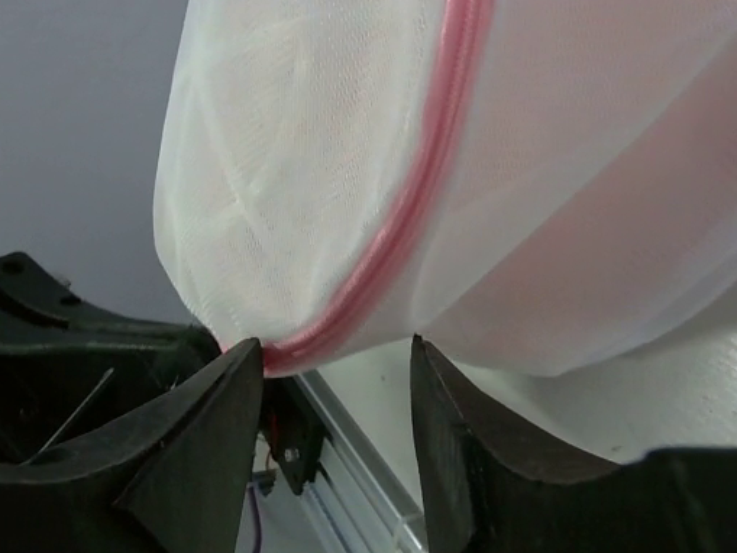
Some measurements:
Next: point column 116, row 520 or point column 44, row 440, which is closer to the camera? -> Point column 116, row 520.
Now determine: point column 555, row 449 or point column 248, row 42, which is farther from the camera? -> Point column 248, row 42.
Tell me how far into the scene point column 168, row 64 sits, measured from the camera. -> Approximately 63.0 cm.
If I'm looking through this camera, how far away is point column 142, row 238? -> Approximately 69.0 cm.
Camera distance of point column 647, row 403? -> Approximately 20.0 cm.
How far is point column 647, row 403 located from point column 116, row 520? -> Approximately 18.9 cm.
